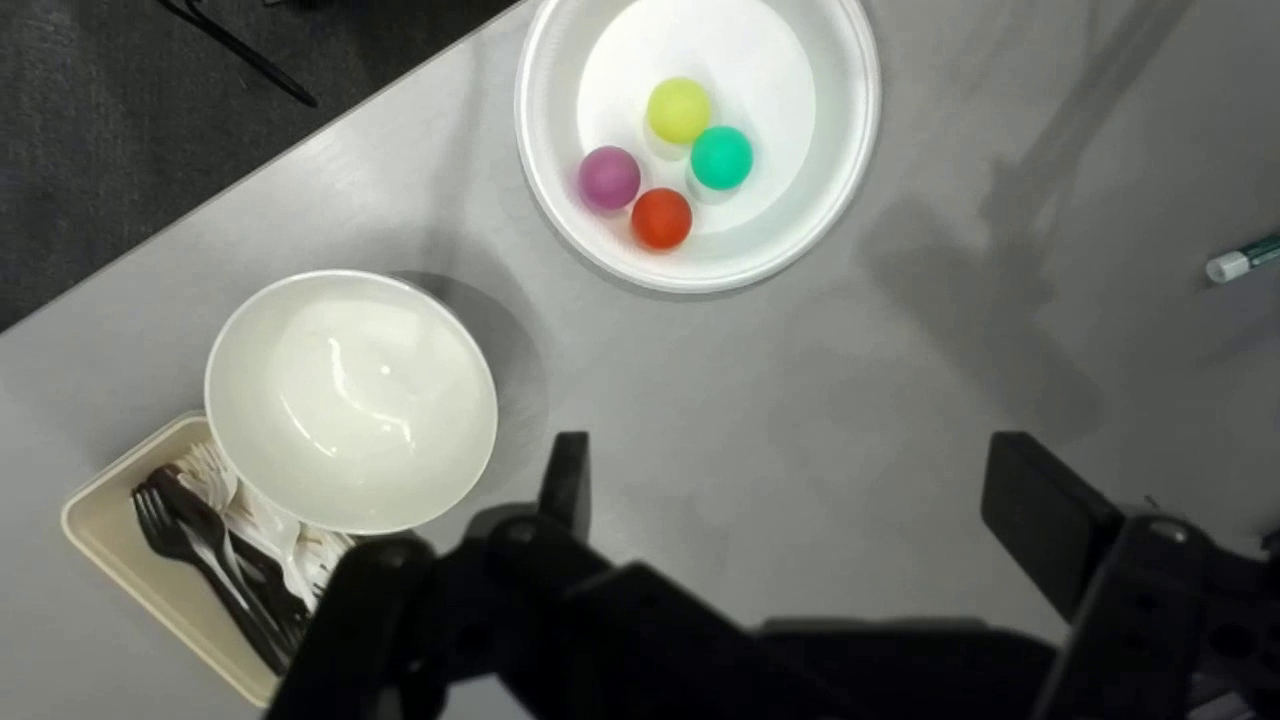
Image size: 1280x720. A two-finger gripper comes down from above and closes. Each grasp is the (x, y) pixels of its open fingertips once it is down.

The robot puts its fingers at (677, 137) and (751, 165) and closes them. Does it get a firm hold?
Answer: No

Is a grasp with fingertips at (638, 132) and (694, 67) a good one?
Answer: Yes

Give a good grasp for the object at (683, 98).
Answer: [[666, 164], [729, 101]]

